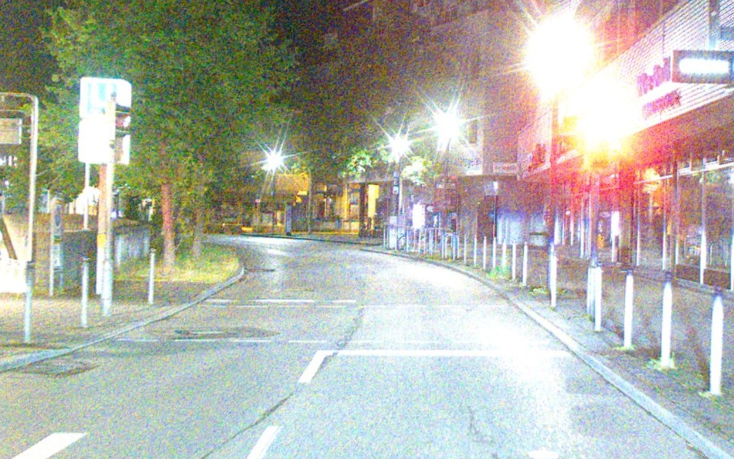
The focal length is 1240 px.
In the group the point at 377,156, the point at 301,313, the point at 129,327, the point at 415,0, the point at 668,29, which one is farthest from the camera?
the point at 415,0

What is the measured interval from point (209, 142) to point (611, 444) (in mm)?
28277

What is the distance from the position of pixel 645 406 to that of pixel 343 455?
327cm

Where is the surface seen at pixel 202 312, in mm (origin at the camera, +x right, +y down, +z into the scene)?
(-2689, 1282, 20508)

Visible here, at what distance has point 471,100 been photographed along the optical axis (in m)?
61.7

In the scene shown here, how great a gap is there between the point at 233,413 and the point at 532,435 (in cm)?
253

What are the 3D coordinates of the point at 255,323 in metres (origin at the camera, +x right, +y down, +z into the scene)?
(-1.63, 1.31, 18.33)

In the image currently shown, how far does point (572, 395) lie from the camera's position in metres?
10.8

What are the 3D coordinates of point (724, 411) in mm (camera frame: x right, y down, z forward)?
(2732, 1323, 9331)

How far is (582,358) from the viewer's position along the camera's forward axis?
44.8ft

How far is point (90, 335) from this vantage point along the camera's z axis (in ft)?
52.6

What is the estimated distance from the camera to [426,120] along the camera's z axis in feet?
220

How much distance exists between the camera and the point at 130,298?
2282 cm

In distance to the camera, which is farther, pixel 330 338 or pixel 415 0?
pixel 415 0

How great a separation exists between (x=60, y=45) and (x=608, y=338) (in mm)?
17479

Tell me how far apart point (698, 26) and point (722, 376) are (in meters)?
10.7

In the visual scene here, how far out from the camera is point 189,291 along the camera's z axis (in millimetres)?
24162

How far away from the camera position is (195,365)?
13.1 m

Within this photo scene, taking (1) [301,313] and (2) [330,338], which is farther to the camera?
(1) [301,313]

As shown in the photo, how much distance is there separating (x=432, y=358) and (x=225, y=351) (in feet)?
8.20

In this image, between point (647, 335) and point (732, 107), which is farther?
point (732, 107)

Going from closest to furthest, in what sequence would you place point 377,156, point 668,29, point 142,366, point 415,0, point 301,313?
point 142,366, point 301,313, point 668,29, point 377,156, point 415,0

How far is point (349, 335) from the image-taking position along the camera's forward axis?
16.6 metres
